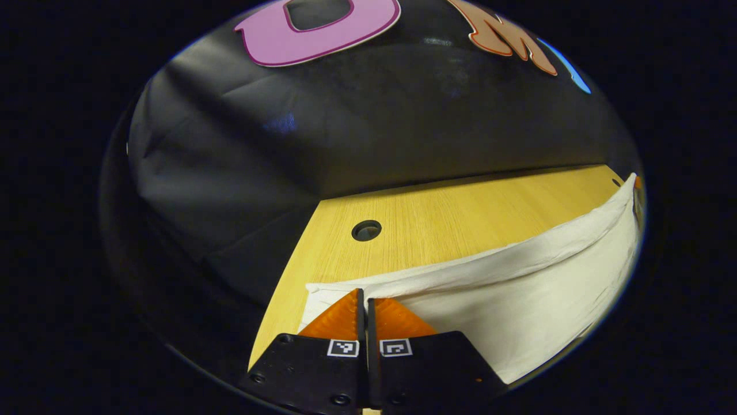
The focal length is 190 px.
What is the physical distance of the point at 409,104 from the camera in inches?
13.22

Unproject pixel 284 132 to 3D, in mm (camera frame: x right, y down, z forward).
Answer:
(-223, -240, 414)

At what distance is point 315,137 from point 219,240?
0.549 meters

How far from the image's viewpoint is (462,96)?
28.8cm

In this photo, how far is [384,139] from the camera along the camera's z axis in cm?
41.7

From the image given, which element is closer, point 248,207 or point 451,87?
point 451,87

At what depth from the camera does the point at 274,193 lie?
1.757 feet

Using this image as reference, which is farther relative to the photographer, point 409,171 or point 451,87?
point 409,171

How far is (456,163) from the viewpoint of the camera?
43.1 cm

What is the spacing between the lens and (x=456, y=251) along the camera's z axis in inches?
11.37

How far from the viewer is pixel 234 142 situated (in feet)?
1.331

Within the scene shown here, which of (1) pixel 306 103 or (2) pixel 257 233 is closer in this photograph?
(1) pixel 306 103

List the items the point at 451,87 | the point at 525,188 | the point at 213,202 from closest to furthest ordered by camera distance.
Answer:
1. the point at 451,87
2. the point at 525,188
3. the point at 213,202

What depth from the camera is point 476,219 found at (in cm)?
33.5

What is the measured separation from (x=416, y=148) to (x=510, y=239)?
0.319 metres

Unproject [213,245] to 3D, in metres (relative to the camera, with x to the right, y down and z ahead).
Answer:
(-0.578, 0.143, 0.499)

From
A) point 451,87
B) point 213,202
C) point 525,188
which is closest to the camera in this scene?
point 451,87

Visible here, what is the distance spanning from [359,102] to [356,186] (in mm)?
265

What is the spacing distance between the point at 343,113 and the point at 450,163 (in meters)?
0.304

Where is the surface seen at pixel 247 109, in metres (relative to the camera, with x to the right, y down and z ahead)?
(-0.330, -0.316, 0.350)

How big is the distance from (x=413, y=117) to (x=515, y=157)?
0.310 m

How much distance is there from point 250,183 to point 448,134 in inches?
23.17

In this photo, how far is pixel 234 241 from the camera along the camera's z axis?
0.548 meters
